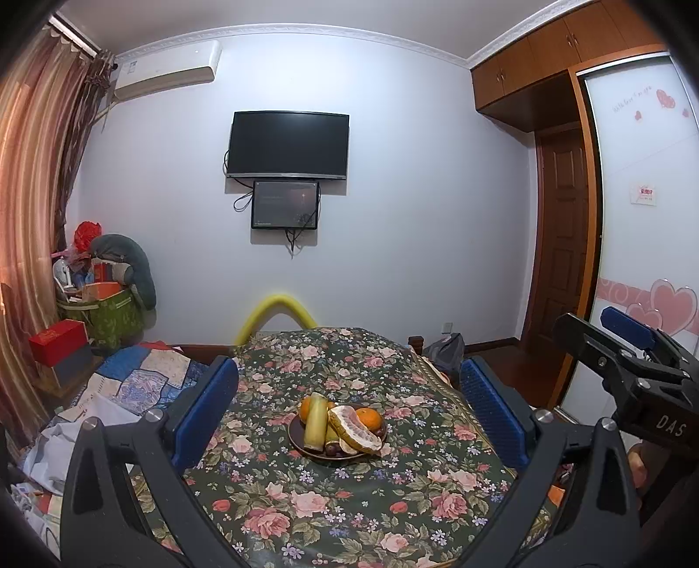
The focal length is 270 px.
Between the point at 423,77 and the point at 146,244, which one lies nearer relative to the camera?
the point at 146,244

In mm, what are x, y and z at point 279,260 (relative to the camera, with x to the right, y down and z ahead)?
(-431, -131, 1595)

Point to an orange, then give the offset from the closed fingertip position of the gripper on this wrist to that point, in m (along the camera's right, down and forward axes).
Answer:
(369, 417), offset (0.036, 0.222, 0.332)

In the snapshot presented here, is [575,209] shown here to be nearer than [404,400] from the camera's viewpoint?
No

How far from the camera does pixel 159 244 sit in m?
1.389

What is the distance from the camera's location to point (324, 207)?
1593mm

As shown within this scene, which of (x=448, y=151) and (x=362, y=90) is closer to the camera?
(x=362, y=90)

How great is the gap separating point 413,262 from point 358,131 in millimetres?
955

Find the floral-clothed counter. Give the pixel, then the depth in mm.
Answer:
(349,502), 298 mm

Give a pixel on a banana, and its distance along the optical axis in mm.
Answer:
(315, 421), 427 mm

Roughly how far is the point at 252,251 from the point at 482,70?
220.8 centimetres

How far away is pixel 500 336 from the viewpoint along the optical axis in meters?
2.153

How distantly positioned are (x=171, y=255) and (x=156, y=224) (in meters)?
0.231

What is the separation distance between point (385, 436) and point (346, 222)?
4.495ft

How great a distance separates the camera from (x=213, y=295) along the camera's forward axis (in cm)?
153.4

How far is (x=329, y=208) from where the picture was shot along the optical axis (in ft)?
5.254

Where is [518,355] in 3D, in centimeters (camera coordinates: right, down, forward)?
(151.7, 66.0, 201.4)

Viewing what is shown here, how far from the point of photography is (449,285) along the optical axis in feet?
6.237

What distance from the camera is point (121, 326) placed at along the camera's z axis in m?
1.129

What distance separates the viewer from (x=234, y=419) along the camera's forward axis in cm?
46.7
